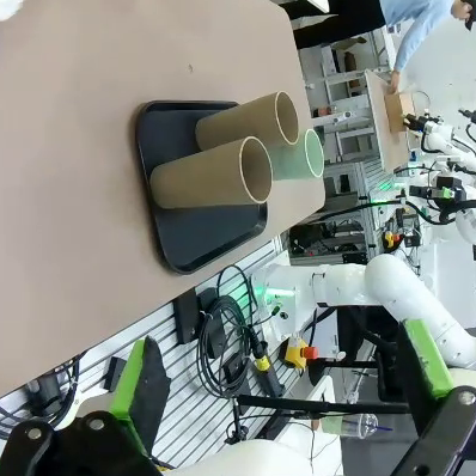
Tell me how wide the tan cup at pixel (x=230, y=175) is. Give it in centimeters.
7.1 centimeters
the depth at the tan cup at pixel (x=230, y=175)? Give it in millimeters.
525 millimeters
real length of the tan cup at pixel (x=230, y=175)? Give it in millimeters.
169 millimeters
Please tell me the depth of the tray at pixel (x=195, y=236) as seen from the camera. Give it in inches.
27.2 inches
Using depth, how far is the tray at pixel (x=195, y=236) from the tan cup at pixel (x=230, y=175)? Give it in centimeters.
19.6 centimeters
